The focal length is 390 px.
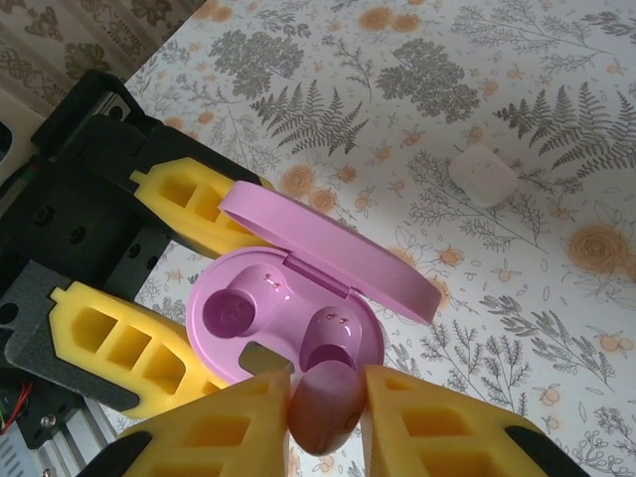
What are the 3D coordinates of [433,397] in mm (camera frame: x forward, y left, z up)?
(73, -21, -30)

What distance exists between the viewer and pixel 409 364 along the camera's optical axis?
1.103 ft

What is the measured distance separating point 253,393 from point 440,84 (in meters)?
0.426

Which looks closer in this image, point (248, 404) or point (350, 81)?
point (248, 404)

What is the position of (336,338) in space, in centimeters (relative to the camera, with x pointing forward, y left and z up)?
(11.2, -0.4, -2.9)

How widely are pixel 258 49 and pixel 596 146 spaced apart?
41.9 centimetres

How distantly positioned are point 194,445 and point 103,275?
99 mm

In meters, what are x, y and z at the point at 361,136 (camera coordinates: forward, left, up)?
(0.432, -0.045, 0.113)

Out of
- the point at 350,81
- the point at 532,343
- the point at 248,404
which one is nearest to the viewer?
the point at 248,404

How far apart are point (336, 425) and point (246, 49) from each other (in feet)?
1.828

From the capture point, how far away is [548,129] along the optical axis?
0.374m

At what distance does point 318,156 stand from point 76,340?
36.1 centimetres

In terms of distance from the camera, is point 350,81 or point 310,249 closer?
point 310,249

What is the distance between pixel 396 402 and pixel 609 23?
49.6 centimetres

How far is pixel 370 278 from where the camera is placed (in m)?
0.080

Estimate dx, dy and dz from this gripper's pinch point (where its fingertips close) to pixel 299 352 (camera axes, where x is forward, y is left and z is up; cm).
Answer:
(1.6, 0.7, 0.4)

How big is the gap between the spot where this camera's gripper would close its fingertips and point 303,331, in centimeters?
2.1

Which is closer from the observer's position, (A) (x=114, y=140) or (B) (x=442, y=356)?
(A) (x=114, y=140)

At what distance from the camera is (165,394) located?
0.352 ft

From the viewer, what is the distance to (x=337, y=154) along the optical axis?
433mm

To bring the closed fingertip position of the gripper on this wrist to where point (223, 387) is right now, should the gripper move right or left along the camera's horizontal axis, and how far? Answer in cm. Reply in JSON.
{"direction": "left", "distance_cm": 2.9}

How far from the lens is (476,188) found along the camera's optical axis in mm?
365

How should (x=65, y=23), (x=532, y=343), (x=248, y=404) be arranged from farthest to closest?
(x=65, y=23) > (x=532, y=343) > (x=248, y=404)

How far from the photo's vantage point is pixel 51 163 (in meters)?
0.121

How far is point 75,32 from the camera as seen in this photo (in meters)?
0.570

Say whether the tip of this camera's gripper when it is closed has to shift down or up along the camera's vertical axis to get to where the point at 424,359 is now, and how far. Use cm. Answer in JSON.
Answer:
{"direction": "down", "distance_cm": 6.9}

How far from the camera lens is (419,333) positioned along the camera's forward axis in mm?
343
